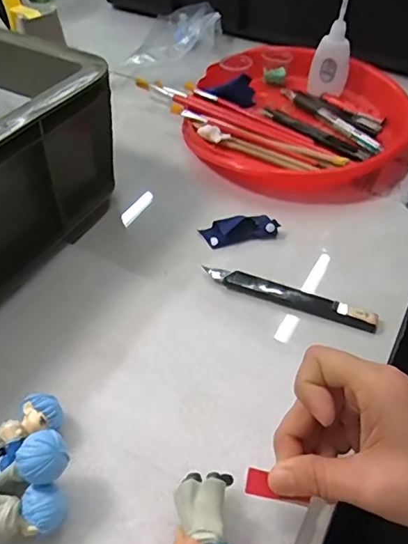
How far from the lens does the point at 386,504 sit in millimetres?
228

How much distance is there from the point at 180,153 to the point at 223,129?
53 millimetres

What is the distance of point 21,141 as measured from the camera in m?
0.348

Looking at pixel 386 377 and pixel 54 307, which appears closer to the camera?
pixel 386 377

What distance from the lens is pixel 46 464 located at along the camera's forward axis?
0.266 m

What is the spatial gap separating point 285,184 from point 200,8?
359 mm

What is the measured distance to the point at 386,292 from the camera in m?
0.401

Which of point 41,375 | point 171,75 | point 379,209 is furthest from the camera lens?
point 171,75

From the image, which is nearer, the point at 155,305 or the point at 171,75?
the point at 155,305

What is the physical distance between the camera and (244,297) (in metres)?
0.396

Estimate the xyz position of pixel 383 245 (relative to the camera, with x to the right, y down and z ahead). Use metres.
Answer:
(0.159, -0.023, 0.436)

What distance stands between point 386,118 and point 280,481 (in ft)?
1.475

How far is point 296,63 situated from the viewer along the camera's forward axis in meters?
0.612

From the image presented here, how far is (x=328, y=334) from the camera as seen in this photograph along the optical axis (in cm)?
37.0

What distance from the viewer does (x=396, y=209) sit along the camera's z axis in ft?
1.537

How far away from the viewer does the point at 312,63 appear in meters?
0.590

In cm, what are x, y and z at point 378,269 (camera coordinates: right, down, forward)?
(14.8, -0.2, 41.9)

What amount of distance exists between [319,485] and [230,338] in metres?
0.140

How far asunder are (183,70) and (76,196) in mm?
289

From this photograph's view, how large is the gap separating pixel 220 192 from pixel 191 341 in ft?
0.591

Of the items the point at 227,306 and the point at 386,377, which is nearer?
the point at 386,377

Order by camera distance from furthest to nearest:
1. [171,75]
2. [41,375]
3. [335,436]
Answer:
[171,75], [41,375], [335,436]

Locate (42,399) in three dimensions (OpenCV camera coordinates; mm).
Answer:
(-98, 78, 307)
